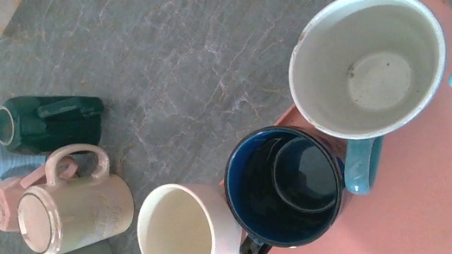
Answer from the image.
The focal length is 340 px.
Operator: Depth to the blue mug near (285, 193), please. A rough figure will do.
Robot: 12 inches
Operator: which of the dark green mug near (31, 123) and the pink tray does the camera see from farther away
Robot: the dark green mug
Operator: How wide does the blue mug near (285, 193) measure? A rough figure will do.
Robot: 3 inches
